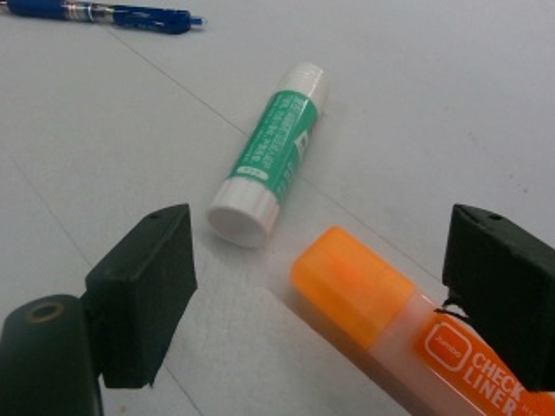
How far from the spot at x=70, y=40 is the spot at x=226, y=153? (in cm)

about 14.8 cm

how far away is the spot at x=483, y=75 from the camera in this shot
(in cm)

about 22.9 cm

I'd like to know which is nearer the camera: the orange highlighter seen at x=378, y=304 or the spot at x=28, y=96.

the orange highlighter seen at x=378, y=304

